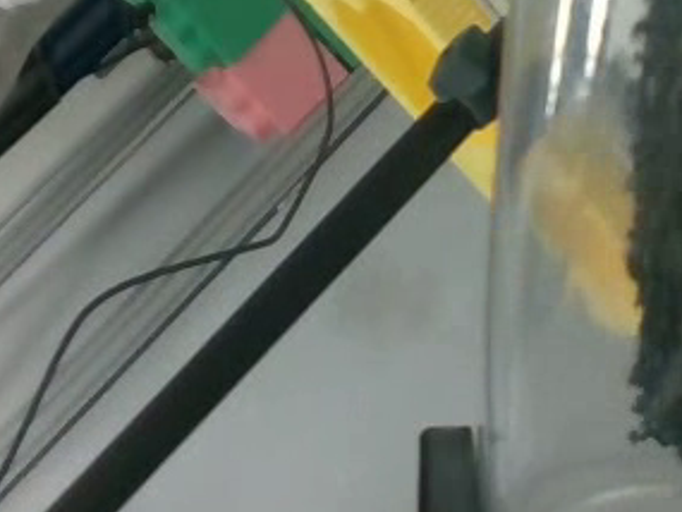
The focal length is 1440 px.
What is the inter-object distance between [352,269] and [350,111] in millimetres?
651

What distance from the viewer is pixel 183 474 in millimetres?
1831

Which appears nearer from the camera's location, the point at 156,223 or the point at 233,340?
the point at 233,340

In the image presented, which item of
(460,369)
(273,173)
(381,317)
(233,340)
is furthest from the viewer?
(273,173)

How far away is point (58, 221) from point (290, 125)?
1.273 meters

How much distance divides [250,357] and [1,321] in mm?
2744

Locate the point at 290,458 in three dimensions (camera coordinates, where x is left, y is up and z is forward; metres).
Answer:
(0.056, -0.230, 1.654)

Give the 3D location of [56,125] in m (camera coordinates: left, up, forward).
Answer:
(0.775, 0.358, 4.036)

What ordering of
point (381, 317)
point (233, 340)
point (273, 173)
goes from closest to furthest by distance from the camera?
point (233, 340) → point (381, 317) → point (273, 173)

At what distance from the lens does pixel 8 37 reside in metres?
2.264

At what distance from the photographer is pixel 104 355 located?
2.601 metres

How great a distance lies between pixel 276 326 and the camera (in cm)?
60.7

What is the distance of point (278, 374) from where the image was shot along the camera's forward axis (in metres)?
1.846

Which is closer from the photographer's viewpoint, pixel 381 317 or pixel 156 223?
pixel 381 317

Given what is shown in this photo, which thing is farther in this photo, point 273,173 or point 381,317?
point 273,173

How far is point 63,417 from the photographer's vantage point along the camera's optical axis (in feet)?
8.294

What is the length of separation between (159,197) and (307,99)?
2.499 feet

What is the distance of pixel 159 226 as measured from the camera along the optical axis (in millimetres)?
2926

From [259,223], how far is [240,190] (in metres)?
0.205

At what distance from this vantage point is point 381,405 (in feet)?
5.232

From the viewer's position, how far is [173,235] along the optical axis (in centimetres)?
279.9

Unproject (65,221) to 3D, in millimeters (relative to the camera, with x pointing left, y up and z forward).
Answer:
(653, 84, 3520)

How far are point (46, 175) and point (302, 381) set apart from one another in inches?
87.24
